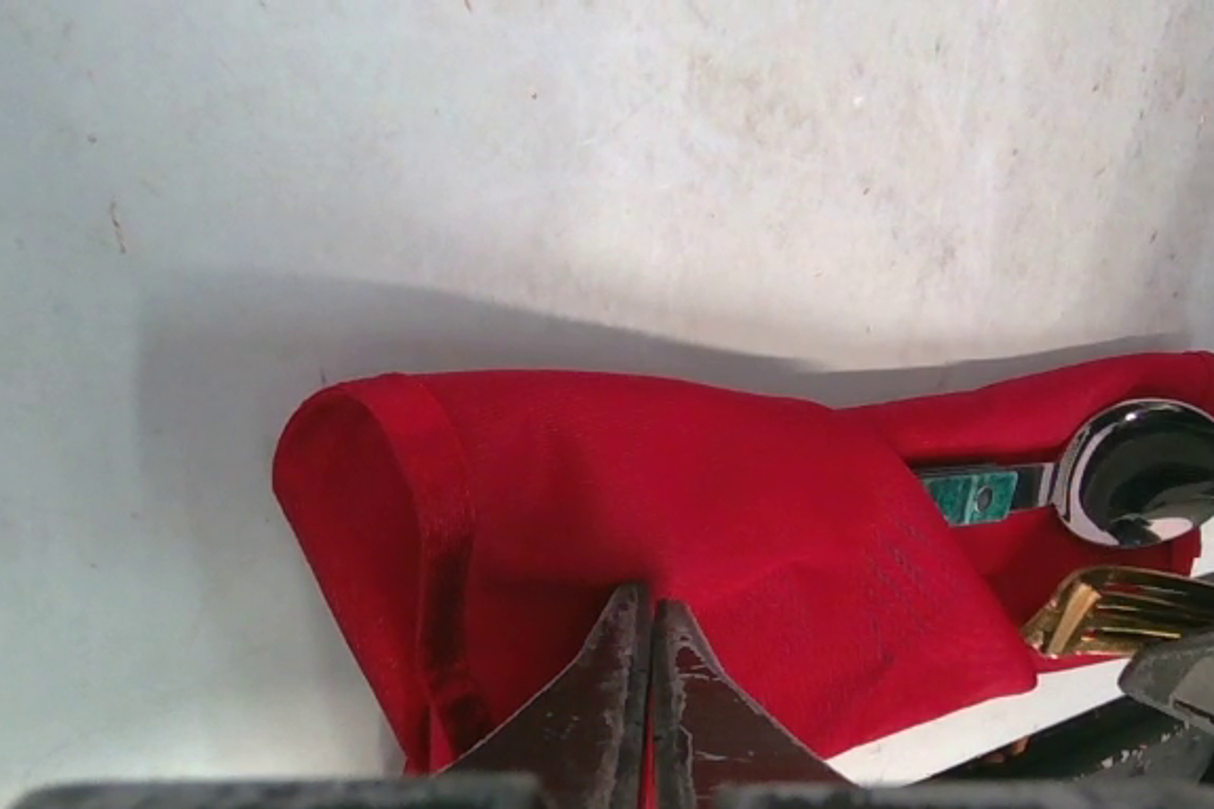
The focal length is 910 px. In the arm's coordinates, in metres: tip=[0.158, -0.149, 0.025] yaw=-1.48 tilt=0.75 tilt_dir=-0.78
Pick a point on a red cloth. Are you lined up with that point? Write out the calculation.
Red cloth: pixel (492, 495)
Spot straight below the gripper: (589, 571)
Gap right in the picture ≈ -0.026 m
Gap up in the picture ≈ 0.028 m
Picture right, in the arm's axes = (cos(yaw), sin(yaw)) = (cos(-1.48), sin(-1.48)) = (0.091, -0.996)
Picture up, in the arm's axes = (-sin(yaw), cos(yaw)) = (0.996, 0.091)
Move = gap right · picture right + gap up · picture up = -0.026 · (0.091, -0.996) + 0.028 · (0.996, 0.091) = (0.026, 0.028) m
New position = tip + move = (0.158, -0.149) + (0.026, 0.028) = (0.184, -0.121) m
Distance to move = √(0.026² + 0.028²) = 0.038 m
Lined up (within 0.02 m)? 0.038 ≥ 0.02, so no
